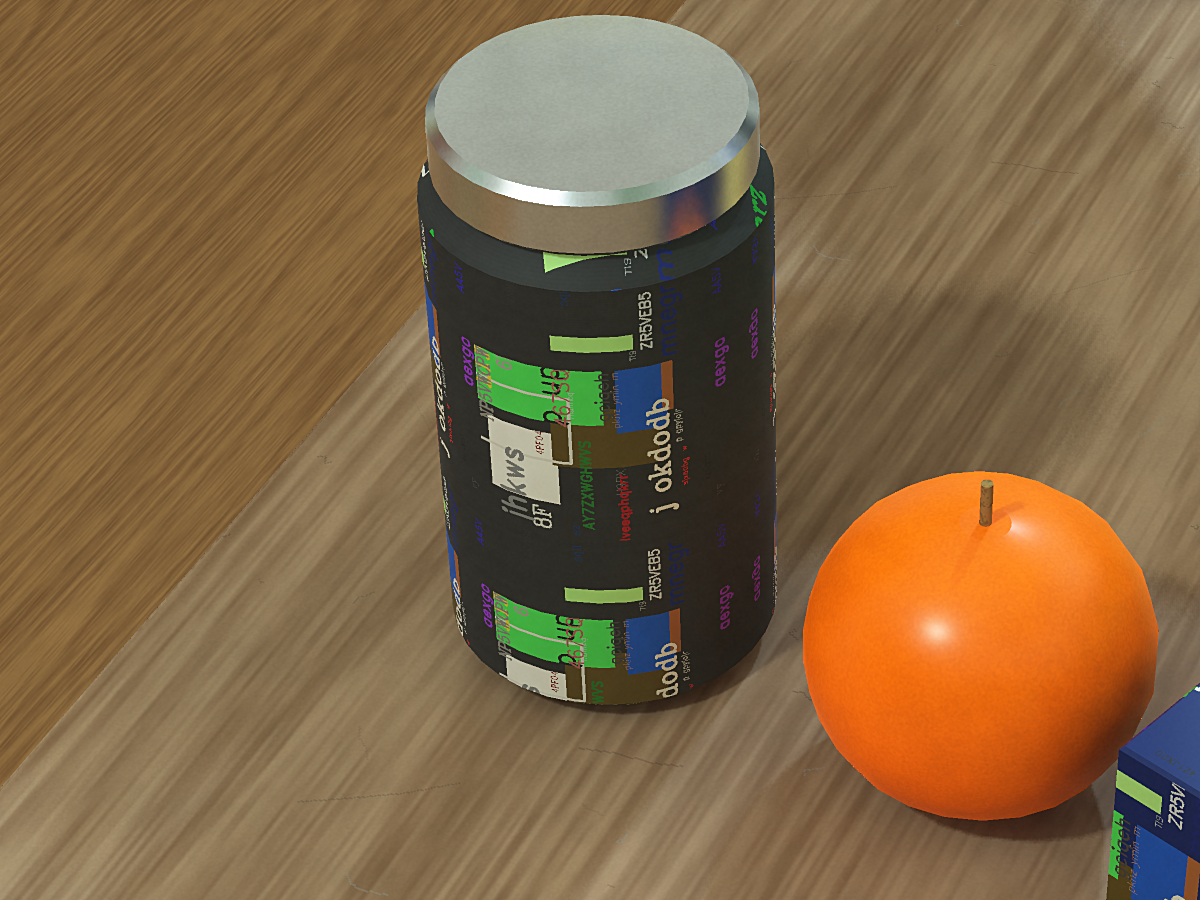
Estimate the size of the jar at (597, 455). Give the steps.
Actual size: about 14.5 cm
Opposite edges: (594, 15), (599, 704)
Apparent size = sqrt((599 - 594)^2 + (704 - 15)^2) = 689 px
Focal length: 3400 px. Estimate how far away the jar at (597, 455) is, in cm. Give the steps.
Distance from the camera = focal length * actual size / apparent size = 3400 * 14.5 / 689 = 71.6 cm
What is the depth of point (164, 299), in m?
2.337
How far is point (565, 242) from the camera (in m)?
0.647
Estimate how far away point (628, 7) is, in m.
2.601
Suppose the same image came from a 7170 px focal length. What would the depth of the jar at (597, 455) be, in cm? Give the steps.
Distance from the camera = focal length * actual size / apparent size = 7170 * 14.5 / 689 = 150.9 cm
